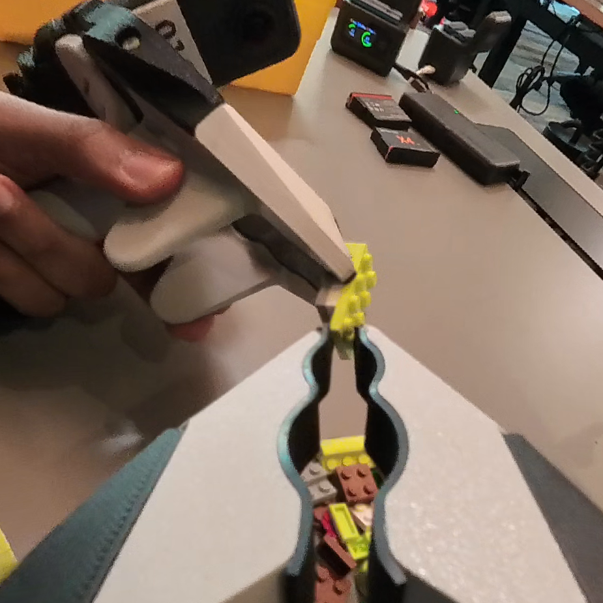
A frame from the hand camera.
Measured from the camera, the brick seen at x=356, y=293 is 16cm away.
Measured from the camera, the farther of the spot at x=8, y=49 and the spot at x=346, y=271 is the spot at x=8, y=49.
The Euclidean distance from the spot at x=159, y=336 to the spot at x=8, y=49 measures 27cm.
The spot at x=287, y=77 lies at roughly 49cm from the camera.
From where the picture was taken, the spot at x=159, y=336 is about 25cm away.
